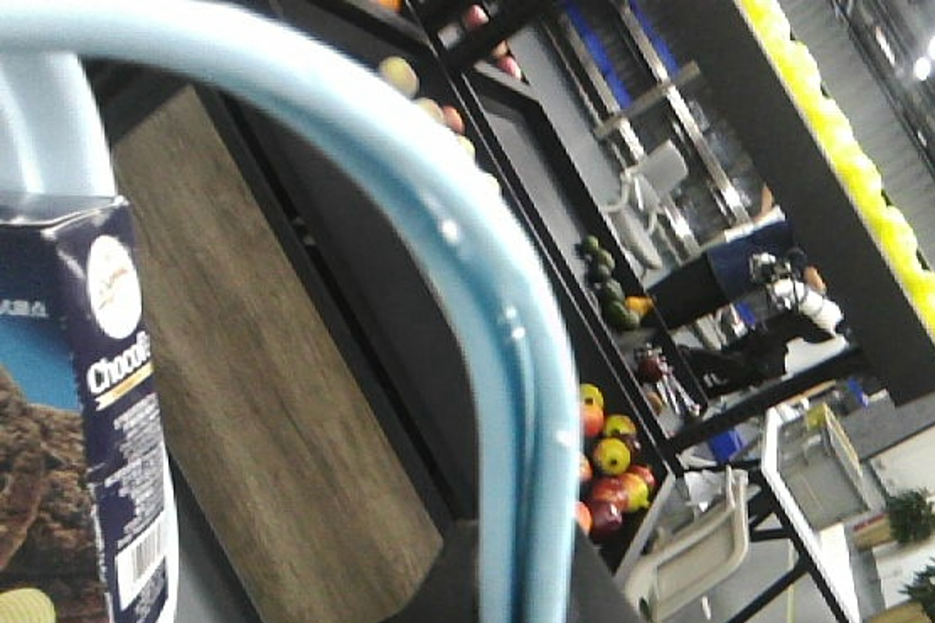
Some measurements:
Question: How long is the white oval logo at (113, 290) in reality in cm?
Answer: approx. 2.4 cm

